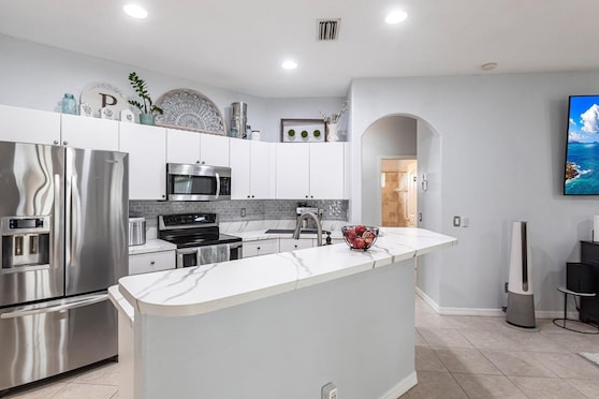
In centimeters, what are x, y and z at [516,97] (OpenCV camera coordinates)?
(249, -118, 387)

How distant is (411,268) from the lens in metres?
2.38

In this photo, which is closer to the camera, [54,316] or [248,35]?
[54,316]

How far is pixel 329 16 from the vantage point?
2.57 meters

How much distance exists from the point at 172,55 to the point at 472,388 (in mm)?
3889

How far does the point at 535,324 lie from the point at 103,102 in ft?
16.8

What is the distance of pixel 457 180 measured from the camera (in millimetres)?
3919

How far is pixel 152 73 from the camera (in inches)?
144

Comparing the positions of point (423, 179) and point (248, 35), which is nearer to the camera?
point (248, 35)

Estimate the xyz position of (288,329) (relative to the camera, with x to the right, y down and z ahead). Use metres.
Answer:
(-0.06, 0.62, 1.53)

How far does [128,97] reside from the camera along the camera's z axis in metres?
3.46

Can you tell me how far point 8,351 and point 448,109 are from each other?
183 inches

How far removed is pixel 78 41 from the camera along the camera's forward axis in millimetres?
2901

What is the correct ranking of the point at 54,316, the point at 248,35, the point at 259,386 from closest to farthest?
the point at 259,386 < the point at 54,316 < the point at 248,35

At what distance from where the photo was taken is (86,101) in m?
3.17

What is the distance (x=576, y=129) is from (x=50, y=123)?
17.1 ft

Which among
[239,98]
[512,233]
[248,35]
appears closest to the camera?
[248,35]

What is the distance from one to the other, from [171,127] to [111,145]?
0.90 m

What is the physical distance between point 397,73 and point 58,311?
157 inches

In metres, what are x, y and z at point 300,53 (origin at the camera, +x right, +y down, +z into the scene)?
(0.00, -1.44, 3.21)

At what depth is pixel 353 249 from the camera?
198cm

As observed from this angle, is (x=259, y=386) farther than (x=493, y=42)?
No

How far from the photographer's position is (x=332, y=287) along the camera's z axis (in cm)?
173
